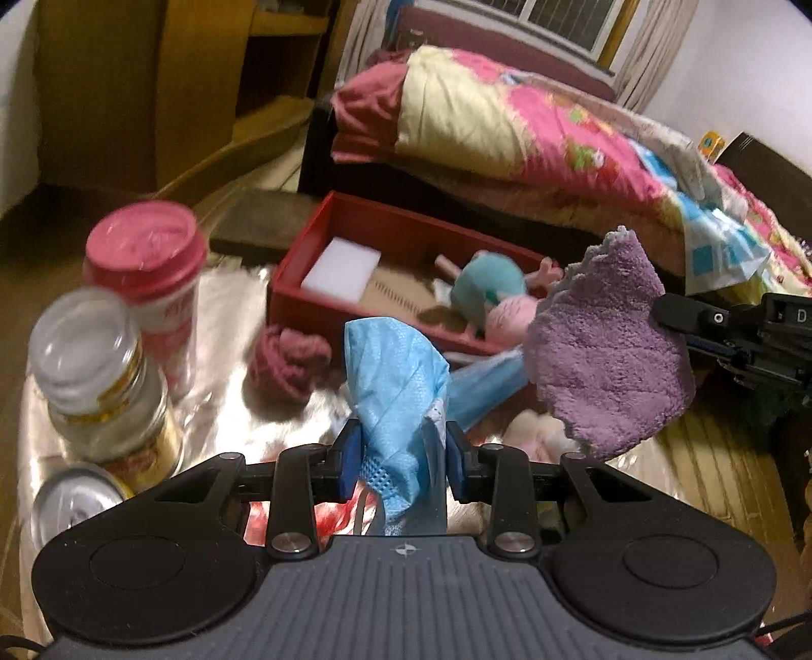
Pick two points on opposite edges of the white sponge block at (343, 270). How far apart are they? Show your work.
Physical size ~ 6.0 cm
Opposite edges: (316, 261), (369, 279)
Apparent size = sqrt((369 - 316)**2 + (279 - 261)**2) = 56 px
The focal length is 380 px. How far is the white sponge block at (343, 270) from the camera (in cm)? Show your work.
Distance from the camera = focal length * physical size / apparent size = 380 * 6.0 / 56 = 40.7 cm
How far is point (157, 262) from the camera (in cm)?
16.5
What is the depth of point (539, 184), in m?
0.51
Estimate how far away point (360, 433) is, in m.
0.12
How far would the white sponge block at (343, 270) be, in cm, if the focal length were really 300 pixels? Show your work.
Distance from the camera = focal length * physical size / apparent size = 300 * 6.0 / 56 = 32.1 cm
